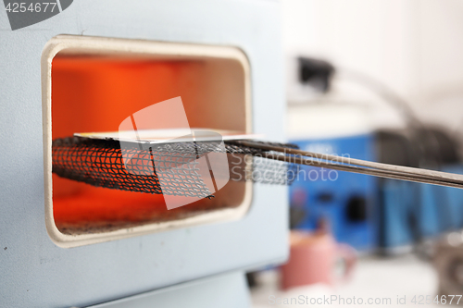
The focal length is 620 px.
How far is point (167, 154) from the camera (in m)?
0.61
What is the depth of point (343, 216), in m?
1.14
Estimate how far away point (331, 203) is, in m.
1.13
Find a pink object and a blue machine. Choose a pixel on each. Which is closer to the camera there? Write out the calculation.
Pink object: at (315, 260), depth ≈ 96.4 cm
Blue machine: at (337, 192), depth ≈ 113.2 cm
Compare the depths: 96.4 < 113.2
Answer: pink object
